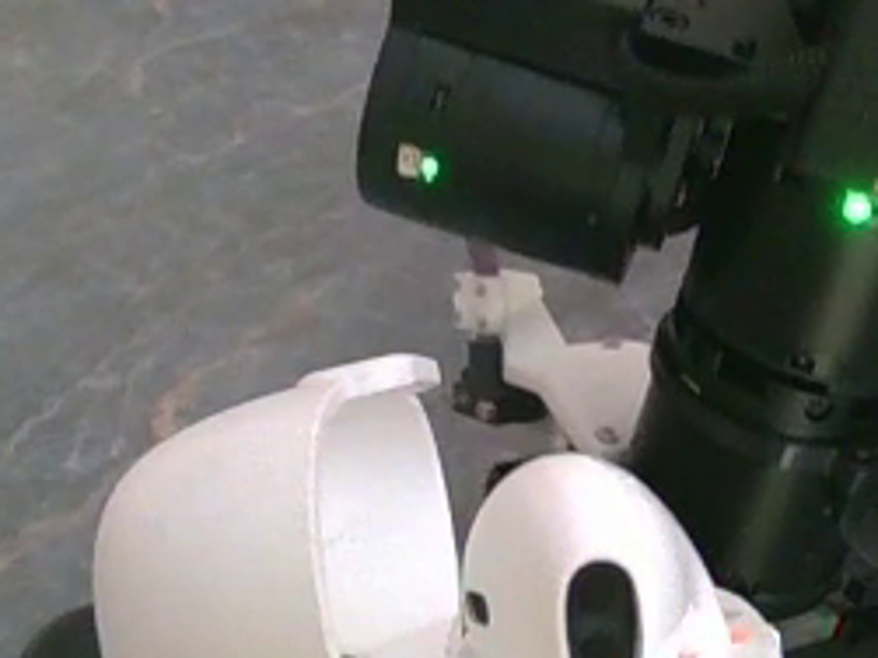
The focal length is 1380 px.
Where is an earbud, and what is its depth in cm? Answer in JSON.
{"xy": [592, 603], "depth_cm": 6.6}
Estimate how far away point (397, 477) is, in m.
0.096
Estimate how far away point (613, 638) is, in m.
0.065
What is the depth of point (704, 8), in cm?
26.2
